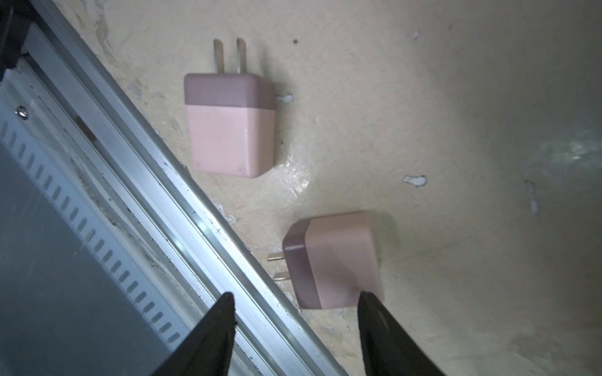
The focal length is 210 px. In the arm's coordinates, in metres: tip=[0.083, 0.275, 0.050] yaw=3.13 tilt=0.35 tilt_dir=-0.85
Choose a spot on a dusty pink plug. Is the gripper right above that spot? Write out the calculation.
Dusty pink plug: at (230, 101)
Spot straight below the gripper: (306, 283)
Gap right in the image ~ -0.036 m
Gap up in the image ~ 0.085 m
Image right, in the arm's axes = (cos(yaw), sin(yaw)) = (cos(3.13), sin(3.13)) = (-1.000, 0.012)
Image up, in the arm's axes = (-sin(yaw), cos(yaw)) = (-0.012, -1.000)
Move = gap right * image right + gap up * image up = -0.036 * (-1.000, 0.012) + 0.085 * (-0.012, -1.000) = (0.035, -0.085) m
New position = tip + move = (0.083, 0.275) + (0.035, -0.085) = (0.118, 0.190) m
Distance to move = sqrt(0.035**2 + (-0.085)**2) = 0.092 m
Lined up (within 0.02 m)? 0.092 >= 0.02, so no
